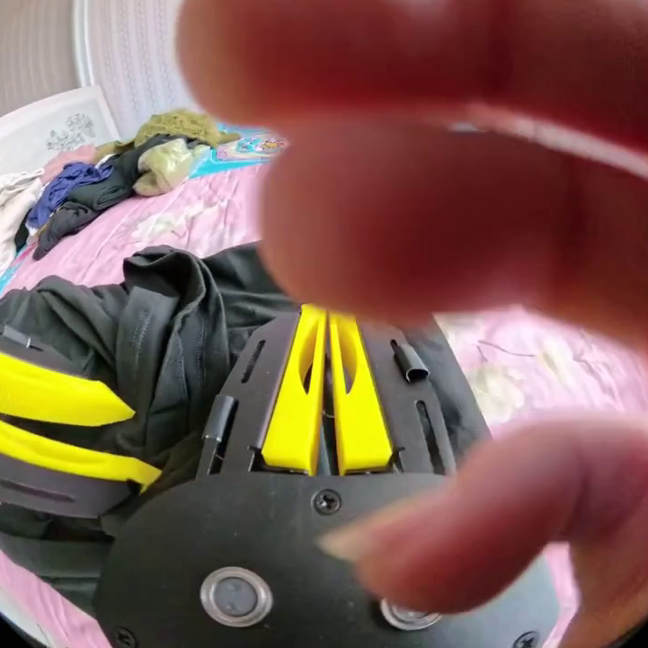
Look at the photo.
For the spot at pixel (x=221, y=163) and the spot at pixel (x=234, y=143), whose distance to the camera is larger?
The spot at pixel (x=234, y=143).

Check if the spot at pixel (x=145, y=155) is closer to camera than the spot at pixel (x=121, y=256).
No.

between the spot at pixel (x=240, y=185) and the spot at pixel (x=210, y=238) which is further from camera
The spot at pixel (x=240, y=185).

